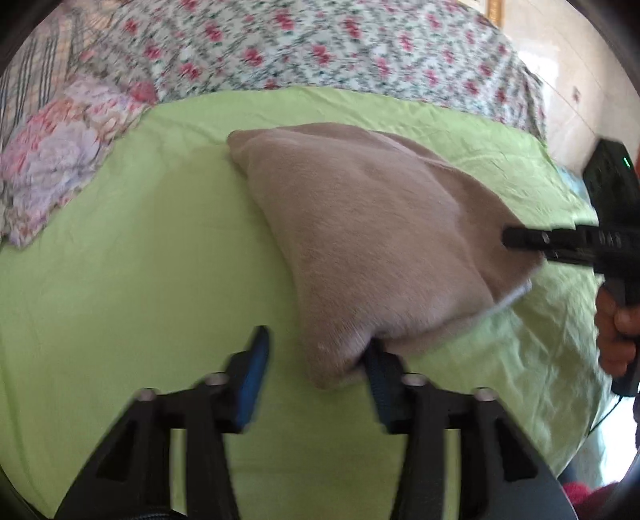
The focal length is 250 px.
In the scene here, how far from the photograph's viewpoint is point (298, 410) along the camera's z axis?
0.397 ft

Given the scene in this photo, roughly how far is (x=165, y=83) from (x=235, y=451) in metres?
0.657

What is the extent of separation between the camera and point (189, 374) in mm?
128

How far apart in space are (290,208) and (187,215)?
13.5 cm

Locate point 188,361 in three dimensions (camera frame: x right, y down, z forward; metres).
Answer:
(-0.081, 0.059, 0.134)

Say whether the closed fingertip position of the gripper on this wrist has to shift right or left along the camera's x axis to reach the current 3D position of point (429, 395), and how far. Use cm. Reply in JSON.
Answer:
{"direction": "right", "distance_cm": 3.6}

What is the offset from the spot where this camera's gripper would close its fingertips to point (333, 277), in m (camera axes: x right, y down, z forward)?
(0.009, -0.030, -0.010)

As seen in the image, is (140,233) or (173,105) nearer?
(140,233)

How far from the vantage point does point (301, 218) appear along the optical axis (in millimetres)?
152

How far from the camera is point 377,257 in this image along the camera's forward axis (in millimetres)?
126

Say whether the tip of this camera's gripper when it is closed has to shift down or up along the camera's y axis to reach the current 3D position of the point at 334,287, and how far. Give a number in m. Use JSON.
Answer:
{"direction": "up", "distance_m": 0.025}

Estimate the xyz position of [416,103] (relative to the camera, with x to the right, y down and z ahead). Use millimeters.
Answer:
(234, -383, 447)

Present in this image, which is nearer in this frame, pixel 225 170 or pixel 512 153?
pixel 225 170

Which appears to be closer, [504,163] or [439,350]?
[439,350]

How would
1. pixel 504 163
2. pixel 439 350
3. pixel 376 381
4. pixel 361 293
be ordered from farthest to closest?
pixel 504 163
pixel 439 350
pixel 361 293
pixel 376 381

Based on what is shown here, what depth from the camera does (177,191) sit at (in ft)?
0.831

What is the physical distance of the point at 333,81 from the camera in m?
0.430

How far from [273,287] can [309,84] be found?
19.22 inches

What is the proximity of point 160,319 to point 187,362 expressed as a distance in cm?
4.4

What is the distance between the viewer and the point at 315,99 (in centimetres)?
42.0

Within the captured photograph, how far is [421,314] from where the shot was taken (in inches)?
4.49

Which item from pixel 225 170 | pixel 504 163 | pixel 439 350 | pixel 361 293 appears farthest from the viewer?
pixel 504 163

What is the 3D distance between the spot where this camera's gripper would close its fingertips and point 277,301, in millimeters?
50

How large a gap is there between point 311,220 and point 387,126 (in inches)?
15.59

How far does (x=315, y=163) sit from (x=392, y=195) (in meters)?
0.063

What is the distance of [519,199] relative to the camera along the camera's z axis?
0.312m

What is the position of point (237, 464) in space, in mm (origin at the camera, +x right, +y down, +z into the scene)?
(-41, 102, 94)
